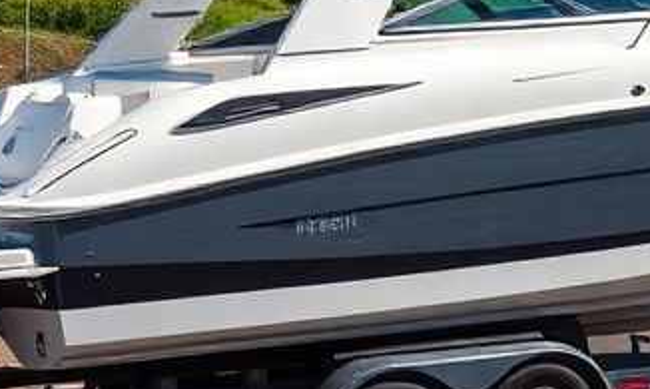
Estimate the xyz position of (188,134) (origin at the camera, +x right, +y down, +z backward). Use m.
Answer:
(-0.59, -0.26, -6.93)

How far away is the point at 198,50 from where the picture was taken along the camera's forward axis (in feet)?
28.2

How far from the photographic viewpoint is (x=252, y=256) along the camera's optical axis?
23.0 feet

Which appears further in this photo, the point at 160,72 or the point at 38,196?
the point at 160,72

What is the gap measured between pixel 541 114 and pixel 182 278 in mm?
1874

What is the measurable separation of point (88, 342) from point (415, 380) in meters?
1.47

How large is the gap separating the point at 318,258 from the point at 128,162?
954 millimetres

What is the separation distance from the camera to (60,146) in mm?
7073

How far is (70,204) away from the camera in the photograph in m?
6.70

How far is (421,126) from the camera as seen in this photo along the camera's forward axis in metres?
7.25

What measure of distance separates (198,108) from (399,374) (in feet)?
4.90

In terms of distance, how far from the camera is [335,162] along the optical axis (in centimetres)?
707

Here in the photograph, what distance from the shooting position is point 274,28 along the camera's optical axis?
854 cm

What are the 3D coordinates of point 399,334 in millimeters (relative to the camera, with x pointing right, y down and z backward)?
(354, 657, -7445)

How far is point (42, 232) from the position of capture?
674cm

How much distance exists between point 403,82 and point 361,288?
97cm

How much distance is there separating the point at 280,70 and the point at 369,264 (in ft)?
3.20

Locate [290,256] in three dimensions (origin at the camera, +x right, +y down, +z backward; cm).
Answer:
(-15, 27, -706)

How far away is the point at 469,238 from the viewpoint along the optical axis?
24.2 ft
